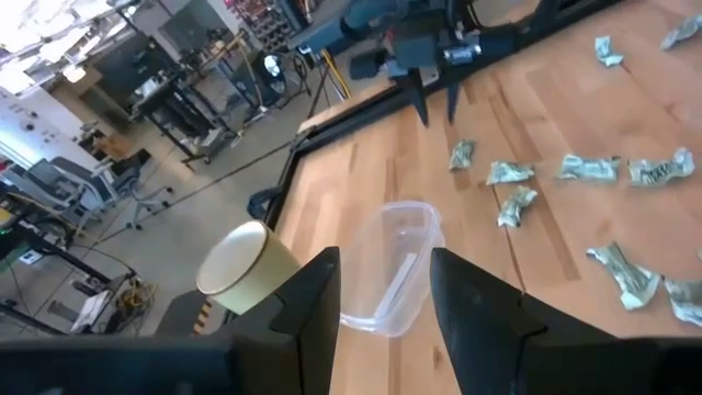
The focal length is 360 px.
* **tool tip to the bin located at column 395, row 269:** 294 mm
